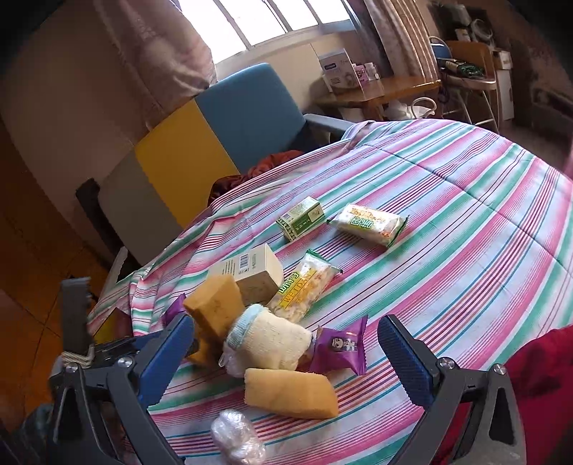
Pushing the big beige box seen at (257, 272) to the purple packet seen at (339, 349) moves it, in depth from the camera, closer
the depth move for the small green box seen at (307, 214) to reach the white box seen at (339, 71), relative to the camera, is farther
Vertical direction of the white box seen at (339, 71) from the purple packet in the frame: up
Vertical direction of the small green box seen at (307, 214) from the white box seen at (339, 71) in the frame: down
The answer for where the purple packet is vertically in the image relative to the big beige box seen at (257, 272) is down.
